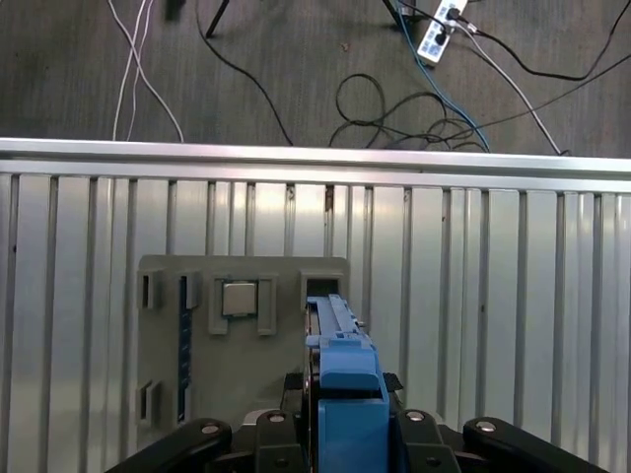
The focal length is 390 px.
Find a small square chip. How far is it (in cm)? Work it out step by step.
Position in the image: (239, 297)
Endpoints: (240, 282), (240, 315)
Apparent size = 315 − 282 = 33 px
Real size ≈ 3.2 cm
Distance from the camera = focal length × real size / apparent size = 390 × 3.2 / 33 = 37.8 cm
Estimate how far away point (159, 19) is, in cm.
125.6
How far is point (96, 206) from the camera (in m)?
0.40
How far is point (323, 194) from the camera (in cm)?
39.9
